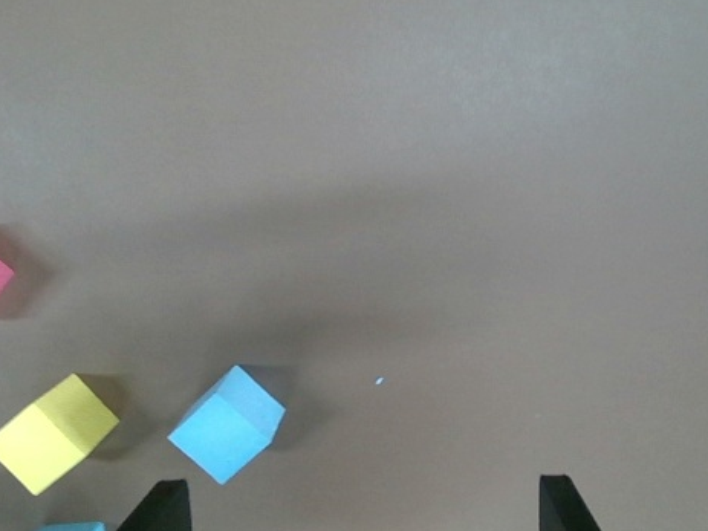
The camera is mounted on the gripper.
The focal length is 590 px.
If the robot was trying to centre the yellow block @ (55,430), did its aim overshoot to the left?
no

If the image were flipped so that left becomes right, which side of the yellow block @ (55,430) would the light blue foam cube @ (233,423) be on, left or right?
left

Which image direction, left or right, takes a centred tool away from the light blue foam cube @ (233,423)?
right

